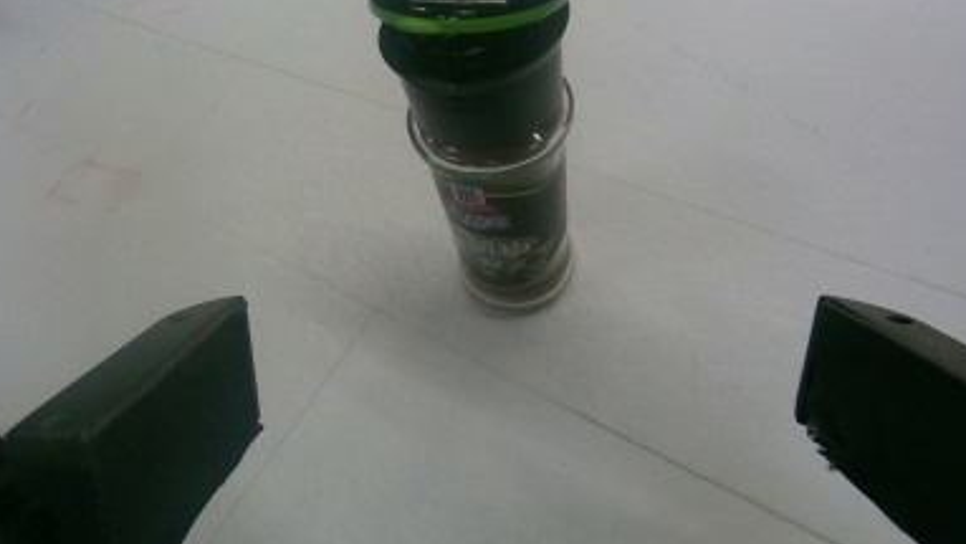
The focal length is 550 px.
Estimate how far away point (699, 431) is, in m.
0.168
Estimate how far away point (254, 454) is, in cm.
18.4
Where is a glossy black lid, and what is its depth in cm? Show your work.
Location: (428, 6)
Opposite edges: (372, 6), (562, 6)
Size in pixels = 562 - 372 = 190 px
Actual size ≈ 3.7 cm
Distance from the camera = focal length * actual size / size in pixels = 550 * 3.7 / 190 = 10.7 cm
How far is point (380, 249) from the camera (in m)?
0.220
